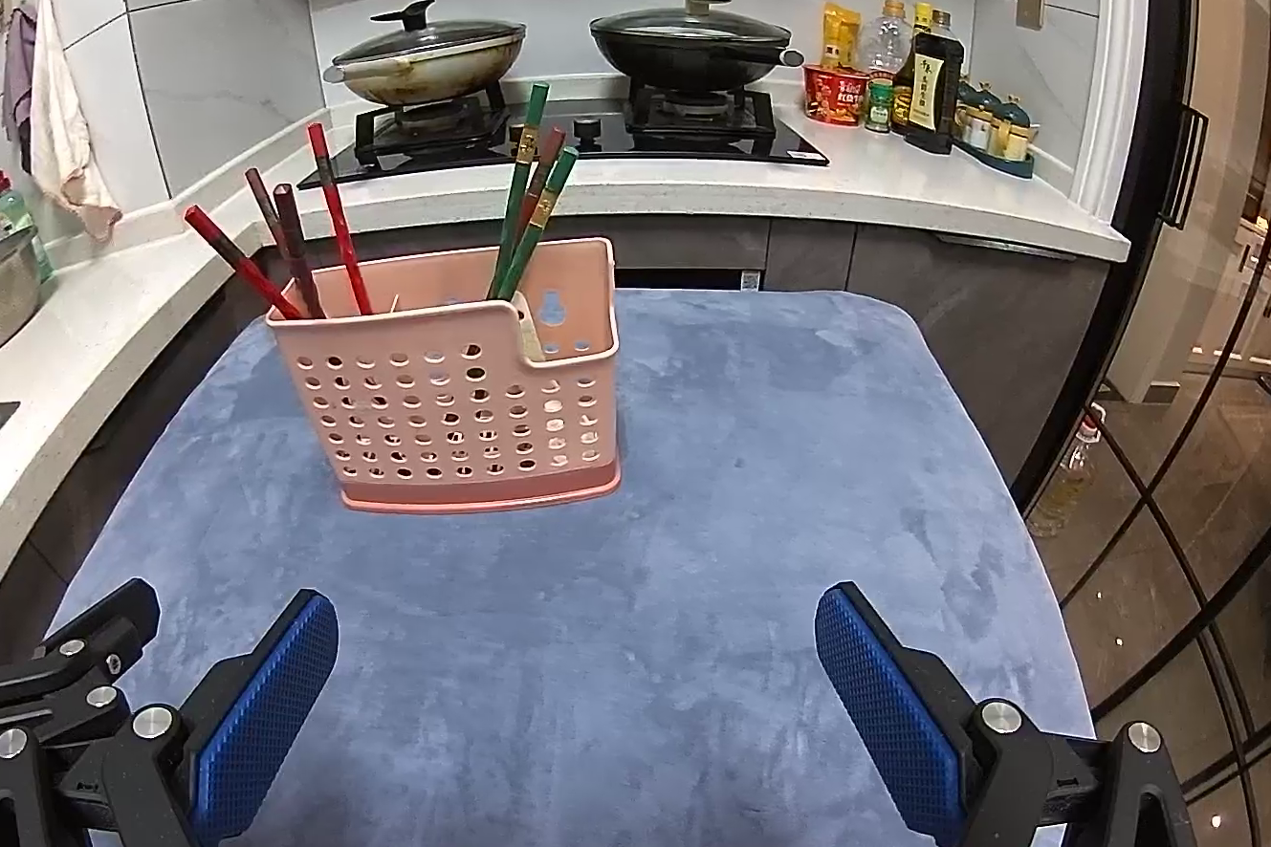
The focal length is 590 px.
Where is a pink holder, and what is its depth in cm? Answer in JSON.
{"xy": [428, 411], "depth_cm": 31.5}
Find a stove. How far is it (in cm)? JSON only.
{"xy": [476, 130], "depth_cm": 84.1}
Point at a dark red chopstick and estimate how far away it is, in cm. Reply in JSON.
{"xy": [194, 217], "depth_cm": 21.9}
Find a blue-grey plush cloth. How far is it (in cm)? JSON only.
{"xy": [577, 782], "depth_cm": 24.1}
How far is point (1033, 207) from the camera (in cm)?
65.1
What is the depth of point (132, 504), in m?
0.379
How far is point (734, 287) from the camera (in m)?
0.745
